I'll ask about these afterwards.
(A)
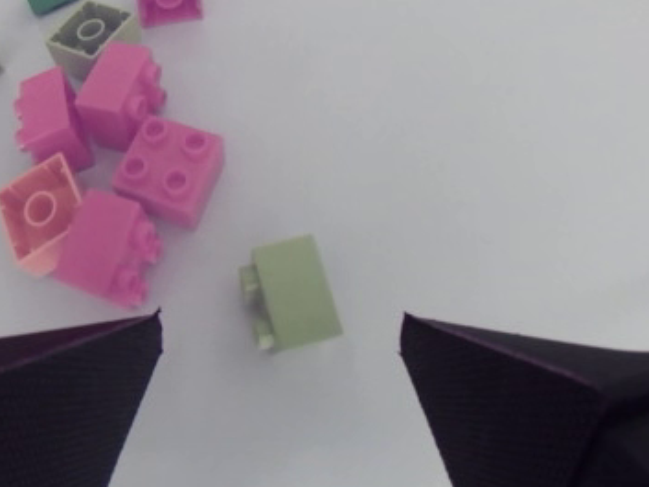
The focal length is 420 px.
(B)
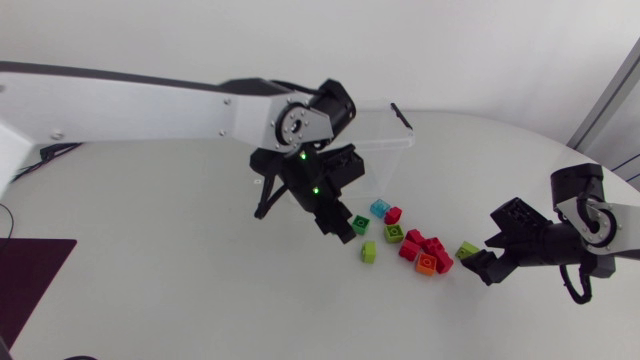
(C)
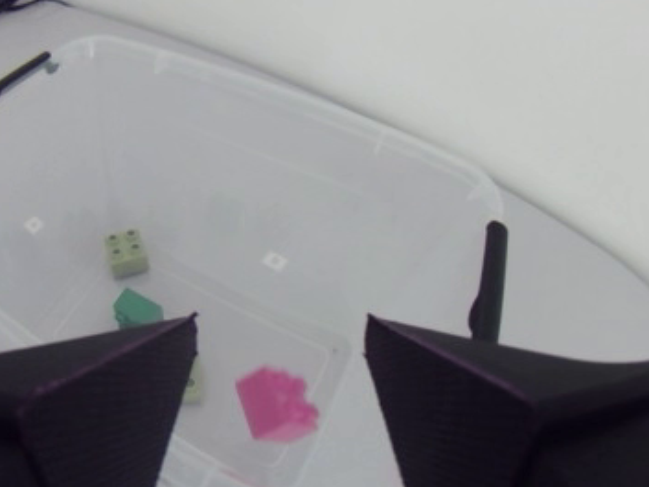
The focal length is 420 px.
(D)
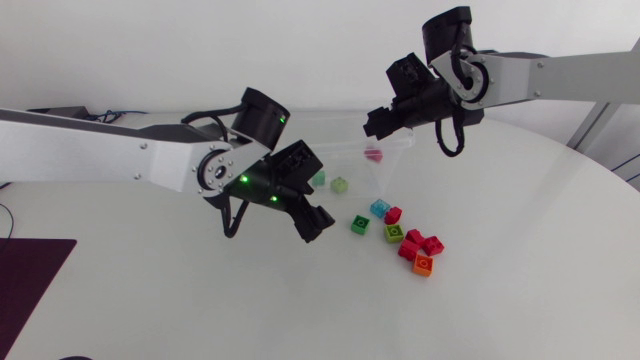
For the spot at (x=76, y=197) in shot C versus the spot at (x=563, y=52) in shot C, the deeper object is the spot at (x=563, y=52) in shot C.
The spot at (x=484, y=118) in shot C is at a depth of 47.0 centimeters.
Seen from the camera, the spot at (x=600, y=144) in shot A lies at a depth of 20.6 centimeters.
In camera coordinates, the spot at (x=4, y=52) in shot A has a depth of 15.5 centimeters.
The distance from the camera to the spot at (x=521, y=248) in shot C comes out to 44.3 centimeters.
